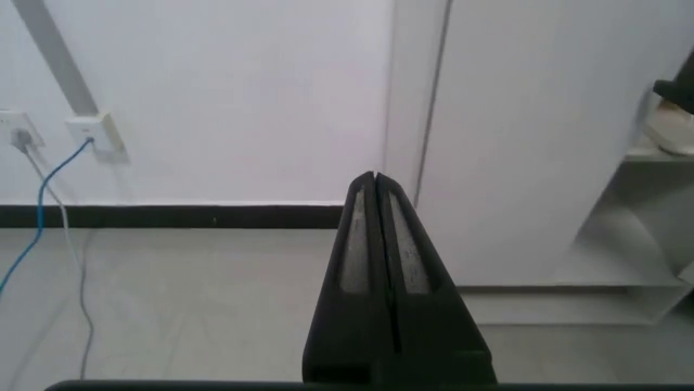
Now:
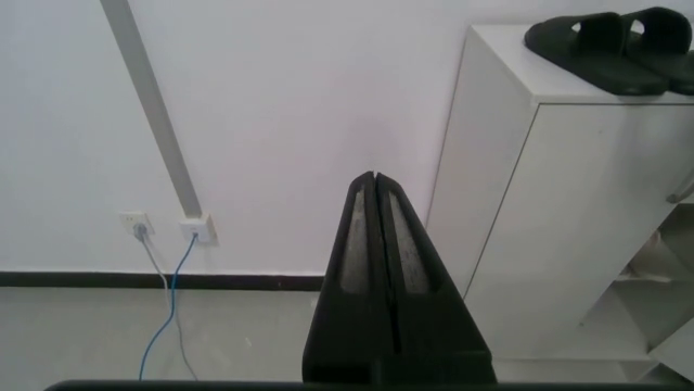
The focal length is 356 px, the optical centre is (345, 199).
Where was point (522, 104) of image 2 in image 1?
out of view
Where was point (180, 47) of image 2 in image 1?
out of view
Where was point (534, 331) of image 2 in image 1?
[534, 244]
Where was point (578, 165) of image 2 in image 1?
out of view
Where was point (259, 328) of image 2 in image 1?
[183, 271]
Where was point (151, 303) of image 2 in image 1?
[54, 245]
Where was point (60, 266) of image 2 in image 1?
out of view
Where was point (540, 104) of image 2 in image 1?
out of view
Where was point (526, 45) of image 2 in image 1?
out of view
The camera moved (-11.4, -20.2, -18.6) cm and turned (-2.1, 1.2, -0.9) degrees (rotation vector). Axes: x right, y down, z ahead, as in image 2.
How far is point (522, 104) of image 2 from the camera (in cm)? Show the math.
Match in image 1: out of view, so can't triangulate
Estimated depth ~ 36.0 cm
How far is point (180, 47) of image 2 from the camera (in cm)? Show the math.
Match in image 1: out of view, so can't triangulate
Estimated depth ~ 54.1 cm
